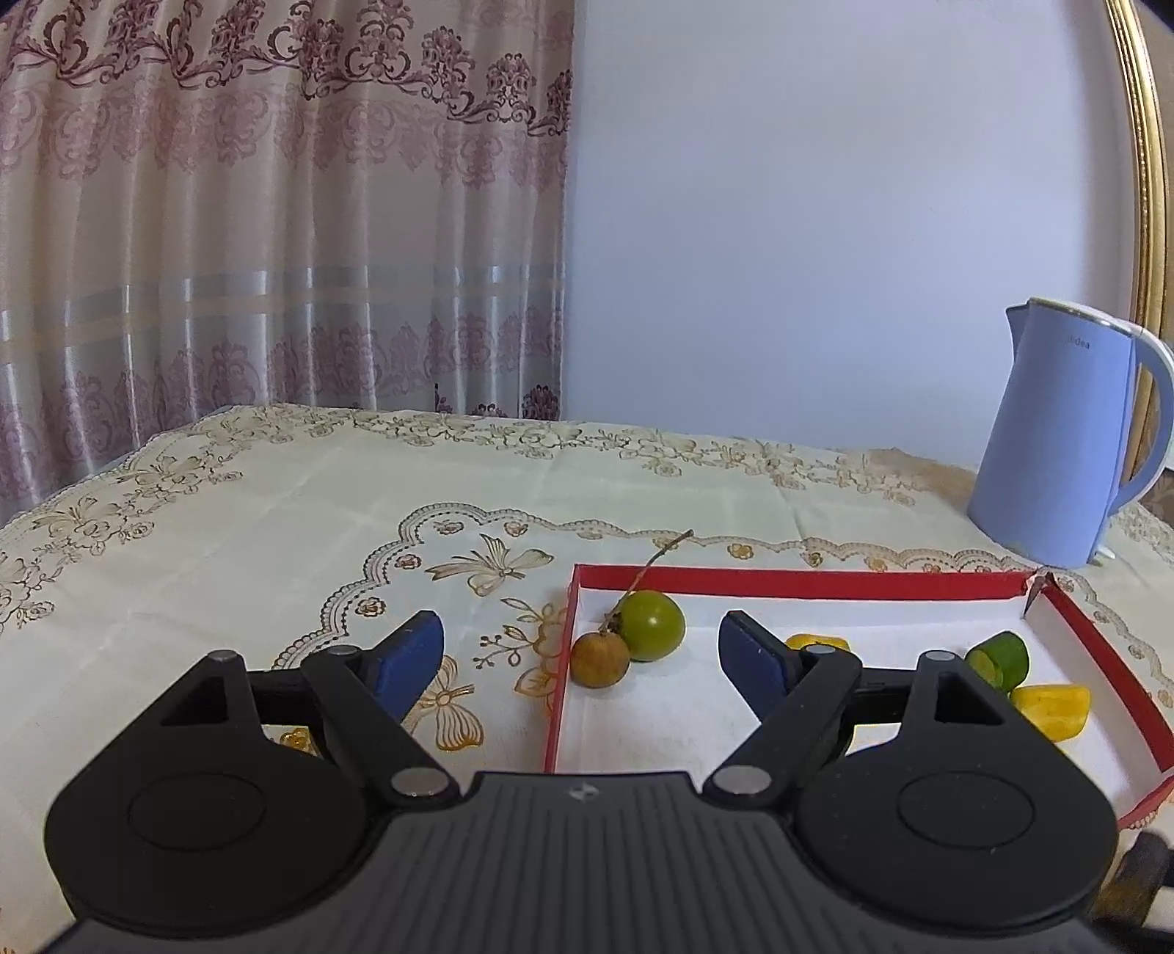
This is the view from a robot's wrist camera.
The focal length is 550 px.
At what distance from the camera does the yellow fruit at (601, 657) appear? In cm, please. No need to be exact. It's about 23 cm away.
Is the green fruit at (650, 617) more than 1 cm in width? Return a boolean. True
